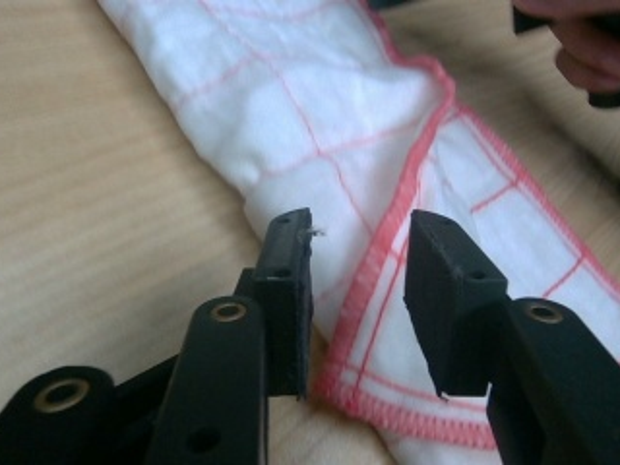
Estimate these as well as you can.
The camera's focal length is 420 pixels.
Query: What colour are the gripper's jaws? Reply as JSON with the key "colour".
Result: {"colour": "black"}
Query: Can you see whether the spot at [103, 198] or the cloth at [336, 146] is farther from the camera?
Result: the cloth at [336, 146]
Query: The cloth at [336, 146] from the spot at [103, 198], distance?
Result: approximately 8.7 cm
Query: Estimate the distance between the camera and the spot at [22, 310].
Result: approximately 11.7 cm
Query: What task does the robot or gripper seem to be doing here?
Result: Folding or handling a cloth
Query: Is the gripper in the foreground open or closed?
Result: Open
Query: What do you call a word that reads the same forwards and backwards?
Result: A palindrome
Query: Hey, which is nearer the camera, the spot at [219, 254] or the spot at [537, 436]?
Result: the spot at [537, 436]
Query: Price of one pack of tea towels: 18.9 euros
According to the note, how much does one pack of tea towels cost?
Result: One pack of tea towels costs 18.9 euros.
